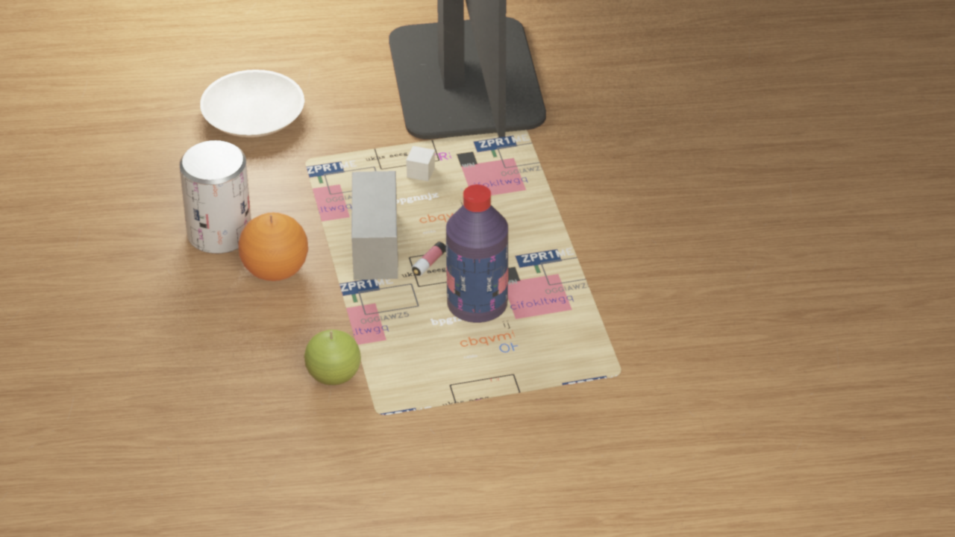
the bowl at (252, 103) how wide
approximately 0.12m
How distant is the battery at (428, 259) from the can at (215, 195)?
approximately 0.25m
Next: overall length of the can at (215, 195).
approximately 0.13m
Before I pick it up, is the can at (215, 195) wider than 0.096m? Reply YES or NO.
NO
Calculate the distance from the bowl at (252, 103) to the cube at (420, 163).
approximately 0.25m
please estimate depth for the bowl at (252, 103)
approximately 2.95m
